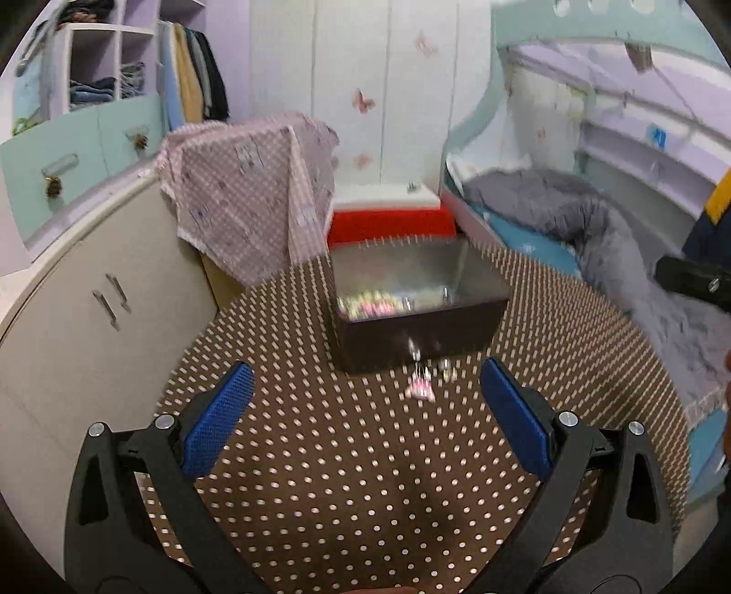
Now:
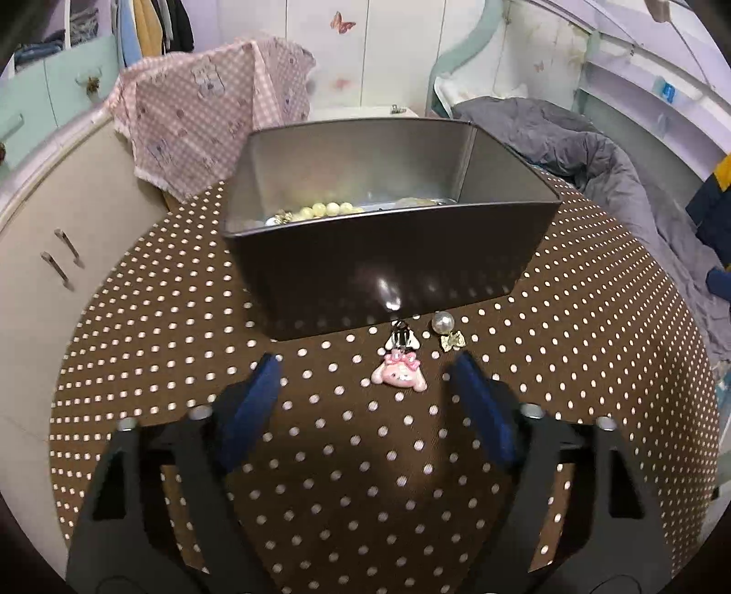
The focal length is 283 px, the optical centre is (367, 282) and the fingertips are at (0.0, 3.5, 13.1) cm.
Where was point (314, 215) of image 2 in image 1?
[366, 300]
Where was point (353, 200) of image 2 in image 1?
[390, 290]
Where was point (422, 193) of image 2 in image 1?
[434, 284]
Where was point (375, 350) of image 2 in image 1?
[406, 378]
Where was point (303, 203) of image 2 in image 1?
[359, 292]
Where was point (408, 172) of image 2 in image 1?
[424, 271]
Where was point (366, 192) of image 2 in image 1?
[398, 285]
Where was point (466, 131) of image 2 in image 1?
[462, 245]
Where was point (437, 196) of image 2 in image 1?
[444, 285]
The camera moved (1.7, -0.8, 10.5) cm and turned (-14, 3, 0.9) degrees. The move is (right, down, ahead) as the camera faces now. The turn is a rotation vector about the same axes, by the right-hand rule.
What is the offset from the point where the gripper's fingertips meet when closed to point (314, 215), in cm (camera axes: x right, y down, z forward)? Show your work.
Same point in image 1: (366, 300)
Lens distortion: small
With the camera's turn undone = (366, 300) rotated by (14, -3, -0.9) degrees = (351, 230)
Shift in x = 351 − 314 = 37 px
Pixels from centre = 351 − 367 = -16 px
Depth = (focal length × move right − pixels from centre × move ahead) / shift = (283 × 1.7 − (-16) × 10.5) / 37 = (481.1 − (-168)) / 37 = 649.1 / 37 = 17.5 cm
Right of the camera ≈ -3.4 cm
Down from the camera ≈ -4.3 cm
Offset = (right, down, depth) − fingertips = (-3.4, -4.3, 17.5) − (0.0, 3.5, 13.1) = (-3.4, -7.8, 4.4) cm
Would closing now pinch that exact spot? no
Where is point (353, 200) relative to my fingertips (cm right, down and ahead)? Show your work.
Same point in image 1: (390, 290)
Lens distortion: small
With the camera's turn undone = (390, 290) rotated by (14, -3, -0.9) degrees = (375, 220)
Shift in x = 375 − 353 = 22 px
Pixels from centre = 375 − 367 = 8 px
Depth = (focal length × move right − pixels from centre × move ahead) / shift = (283 × 1.7 − 8 × 10.5) / 22 = (481.1 − 84) / 22 = 397.1 / 22 = 18.1 cm
Right of the camera ≈ -0.9 cm
Down from the camera ≈ -5.4 cm
Offset = (right, down, depth) − fingertips = (-0.9, -5.4, 18.1) − (0.0, 3.5, 13.1) = (-0.9, -8.9, 5.0) cm
Would closing now pinch that exact spot? no
